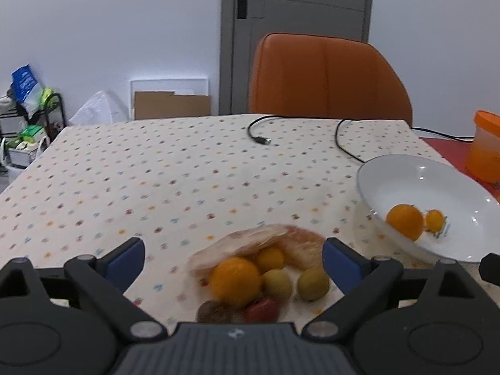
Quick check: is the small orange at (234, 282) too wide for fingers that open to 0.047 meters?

No

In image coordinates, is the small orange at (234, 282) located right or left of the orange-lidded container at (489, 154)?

Left

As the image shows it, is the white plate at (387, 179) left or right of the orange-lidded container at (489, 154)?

Left

